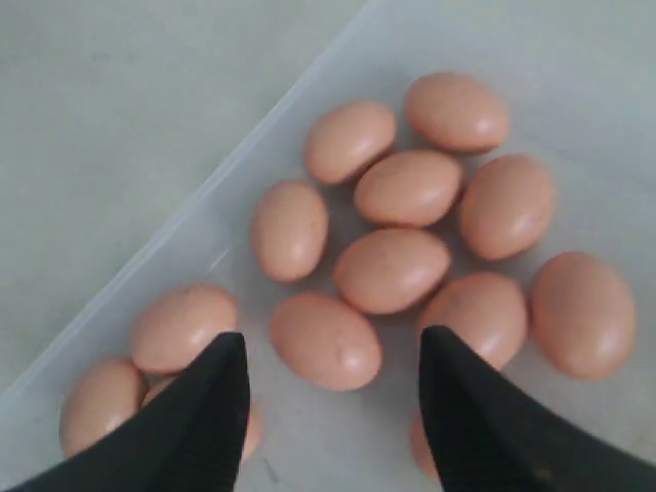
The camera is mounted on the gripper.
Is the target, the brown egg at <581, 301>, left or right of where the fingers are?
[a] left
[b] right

[b] right

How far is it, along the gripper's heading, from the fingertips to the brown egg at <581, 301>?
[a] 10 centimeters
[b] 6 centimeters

[a] 10 centimeters

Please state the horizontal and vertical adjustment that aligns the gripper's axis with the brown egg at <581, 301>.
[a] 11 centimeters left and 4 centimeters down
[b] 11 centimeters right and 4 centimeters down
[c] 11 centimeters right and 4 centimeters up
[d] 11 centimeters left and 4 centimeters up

[b] 11 centimeters right and 4 centimeters down

